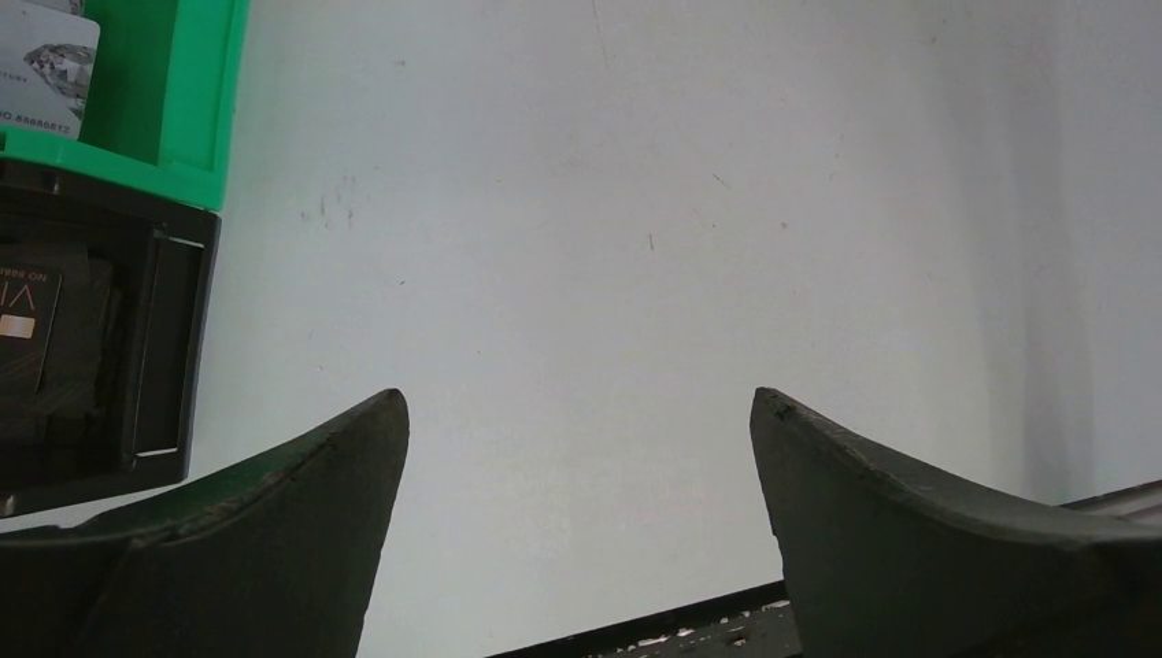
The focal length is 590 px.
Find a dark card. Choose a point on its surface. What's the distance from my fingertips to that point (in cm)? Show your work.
Where the fingertips would meet: pixel (577, 402), depth: about 14.9 cm
Dark card: pixel (30, 281), depth: about 24.6 cm
Forward = object depth - fingertip depth = 24.6 - 14.9 = 9.7 cm
Right of the fingertips: about -23.1 cm
Down from the fingertips: about -3.9 cm
Distance = sqrt(forward^2 + right^2 + down^2) = sqrt(9.7^2 + (-23.1)^2 + (-3.9)^2) = 25.4 cm
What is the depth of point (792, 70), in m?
0.411
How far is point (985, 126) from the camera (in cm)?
48.3
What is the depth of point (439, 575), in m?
0.326
